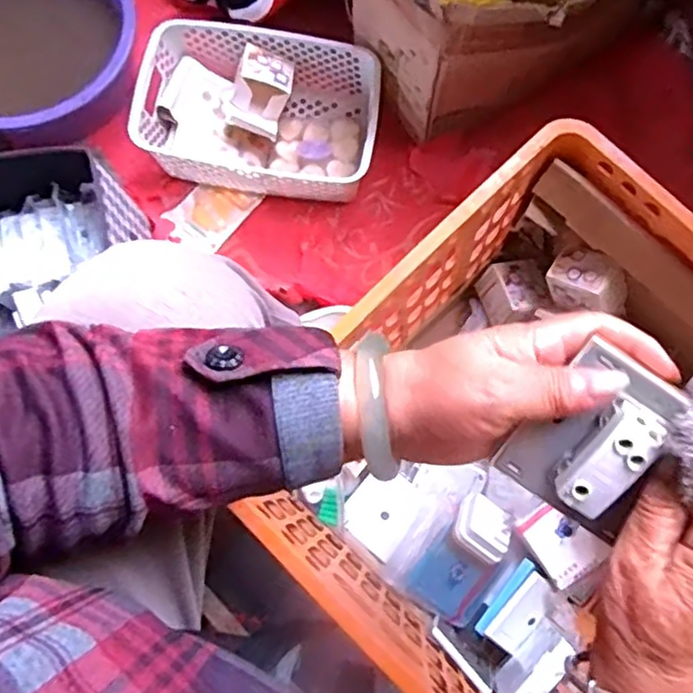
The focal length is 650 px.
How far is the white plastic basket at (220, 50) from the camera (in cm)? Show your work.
Edge pixels: (134, 88), (376, 131)
True span ≈ 32.9 cm
Span in pixels = sqrt((376 - 134)^2 + (131 - 88)^2) = 246 px
Distance from the camera = focal length * true span / span in pixels = 650 * 32.9 / 246 = 86.9 cm
